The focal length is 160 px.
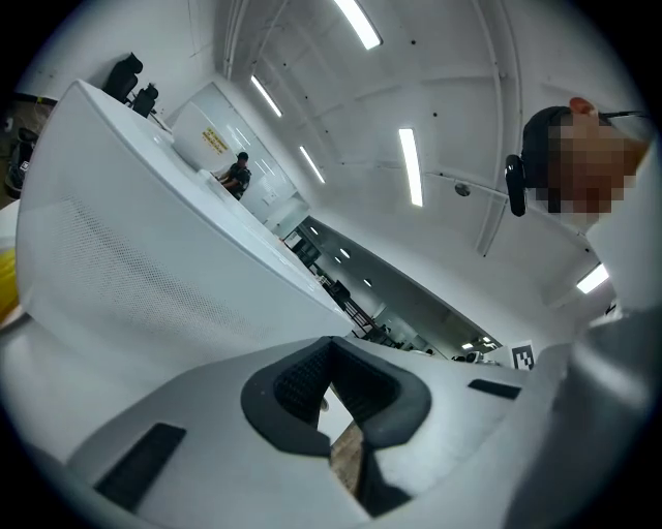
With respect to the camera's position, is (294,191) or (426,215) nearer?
(426,215)

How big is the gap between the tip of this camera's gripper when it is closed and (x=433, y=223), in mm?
3979

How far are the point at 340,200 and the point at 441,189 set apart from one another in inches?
127.20

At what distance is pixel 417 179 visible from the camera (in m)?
1.864

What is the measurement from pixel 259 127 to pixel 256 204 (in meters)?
2.365

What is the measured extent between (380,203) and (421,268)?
224.3cm

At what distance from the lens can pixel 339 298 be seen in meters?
1.996

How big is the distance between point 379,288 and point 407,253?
173.8 centimetres

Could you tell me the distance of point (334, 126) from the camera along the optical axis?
3334 millimetres

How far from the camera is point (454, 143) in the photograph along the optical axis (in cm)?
163.2

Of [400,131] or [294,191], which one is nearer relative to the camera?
[400,131]

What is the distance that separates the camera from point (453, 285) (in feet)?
8.110

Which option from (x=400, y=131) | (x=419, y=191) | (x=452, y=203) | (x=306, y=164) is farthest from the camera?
(x=306, y=164)

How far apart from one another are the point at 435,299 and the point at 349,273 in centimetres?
290.7

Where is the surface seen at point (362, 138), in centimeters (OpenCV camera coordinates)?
(76.8, -288.5, 307.3)

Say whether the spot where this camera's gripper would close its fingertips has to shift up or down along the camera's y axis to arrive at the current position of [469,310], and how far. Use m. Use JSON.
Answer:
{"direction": "down", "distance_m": 0.820}

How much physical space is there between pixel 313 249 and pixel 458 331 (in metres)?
5.231

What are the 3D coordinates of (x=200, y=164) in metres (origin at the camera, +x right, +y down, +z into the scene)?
(-0.153, -0.115, 0.135)

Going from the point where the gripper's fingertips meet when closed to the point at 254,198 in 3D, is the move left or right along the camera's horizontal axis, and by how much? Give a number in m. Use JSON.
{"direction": "left", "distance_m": 2.355}

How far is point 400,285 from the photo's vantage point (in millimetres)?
4419

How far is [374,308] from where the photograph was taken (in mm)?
4499

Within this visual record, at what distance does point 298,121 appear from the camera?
3.781 meters

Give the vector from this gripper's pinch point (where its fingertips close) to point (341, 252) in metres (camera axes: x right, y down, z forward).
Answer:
(0.387, -0.344, 4.986)

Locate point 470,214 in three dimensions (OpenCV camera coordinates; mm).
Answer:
(2577, -867, 2233)

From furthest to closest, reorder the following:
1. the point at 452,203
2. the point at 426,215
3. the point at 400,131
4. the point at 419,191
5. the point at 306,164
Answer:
the point at 306,164 → the point at 426,215 → the point at 452,203 → the point at 419,191 → the point at 400,131

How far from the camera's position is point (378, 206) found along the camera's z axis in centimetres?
417.6
